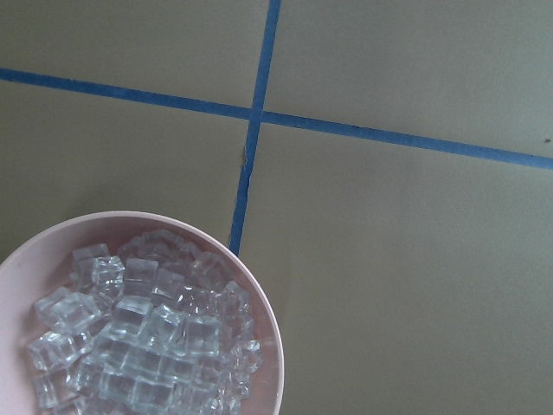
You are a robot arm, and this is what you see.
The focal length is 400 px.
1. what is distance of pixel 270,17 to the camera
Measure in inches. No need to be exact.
approx. 14 inches
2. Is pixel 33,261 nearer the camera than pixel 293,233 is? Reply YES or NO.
YES
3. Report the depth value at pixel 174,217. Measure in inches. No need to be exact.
approx. 14 inches
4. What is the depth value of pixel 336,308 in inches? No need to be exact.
approx. 14 inches
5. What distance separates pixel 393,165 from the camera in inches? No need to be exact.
approx. 14 inches
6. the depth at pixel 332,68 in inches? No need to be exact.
approx. 14 inches
